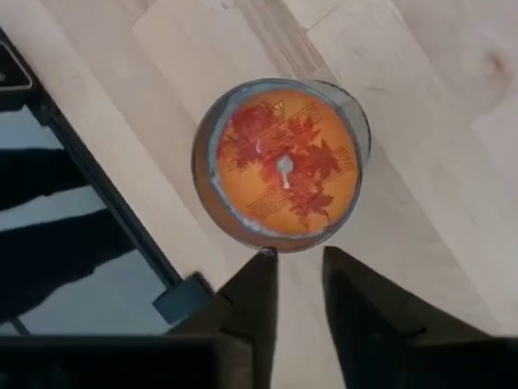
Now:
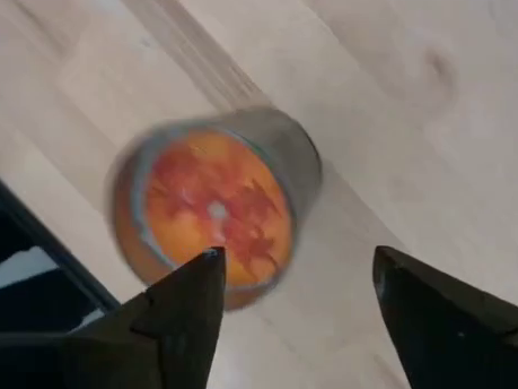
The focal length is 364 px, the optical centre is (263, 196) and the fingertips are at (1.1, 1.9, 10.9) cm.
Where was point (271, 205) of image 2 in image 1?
[335, 165]
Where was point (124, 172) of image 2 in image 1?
[206, 118]
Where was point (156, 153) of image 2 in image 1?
[237, 104]
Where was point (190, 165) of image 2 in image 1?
[267, 119]
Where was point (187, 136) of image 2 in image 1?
[271, 91]
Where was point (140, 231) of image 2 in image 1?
[212, 175]
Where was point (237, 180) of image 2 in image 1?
[308, 139]
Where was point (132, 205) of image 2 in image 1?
[208, 150]
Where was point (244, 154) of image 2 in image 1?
[320, 116]
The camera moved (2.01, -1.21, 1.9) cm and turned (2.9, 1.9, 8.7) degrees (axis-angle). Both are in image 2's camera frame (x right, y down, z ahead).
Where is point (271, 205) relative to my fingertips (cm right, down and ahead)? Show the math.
Match in image 1: (335, 165)
Lens distortion: small
Without the rotation = (335, 165) rotated by (-2.9, -1.9, -8.7) degrees = (318, 174)
Parallax in x = 318 - 271 = 47 px
Pixels from centre = 318 - 263 = 55 px
Depth = (focal length · move right - pixels from centre · move ahead) / parallax = (364 · 2.01 - 55 · 1.9) / 47 = (731.64 - 104.5) / 47 = 627.14 / 47 = 13.3 cm
Right of the camera = (x - centre x) · depth / focal length = (271 - 263) · 13.3 / 364 = 0.3 cm
Down from the camera = (y - centre y) · depth / focal length = (205 - 196) · 13.3 / 364 = 0.3 cm
Offset = (right, down, depth) - fingertips = (0.3, 0.3, 13.3) - (1.1, 1.9, 10.9) = (-0.8, -1.6, 2.4) cm
Between the fingers? no
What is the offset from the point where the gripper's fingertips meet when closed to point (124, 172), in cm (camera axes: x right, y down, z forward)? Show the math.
Match in image 1: (206, 118)
Lens distortion: small
Without the rotation = (206, 118) rotated by (-2.9, -1.9, -8.7) degrees = (184, 147)
Parallax in x = 184 - 124 = 60 px
Pixels from centre = 184 - 263 = -79 px
Depth = (focal length · move right - pixels from centre · move ahead) / parallax = (364 · 2.01 - (-79) · 1.9) / 60 = (731.64 - (-150.1)) / 60 = 881.74 / 60 = 14.7 cm
Right of the camera = (x - centre x) · depth / focal length = (124 - 263) · 14.7 / 364 = -5.6 cm
Down from the camera = (y - centre y) · depth / focal length = (172 - 196) · 14.7 / 364 = -1.0 cm
Offset = (right, down, depth) - fingertips = (-5.6, -1.0, 14.7) - (1.1, 1.9, 10.9) = (-6.7, -2.9, 3.8) cm
Between the fingers? no
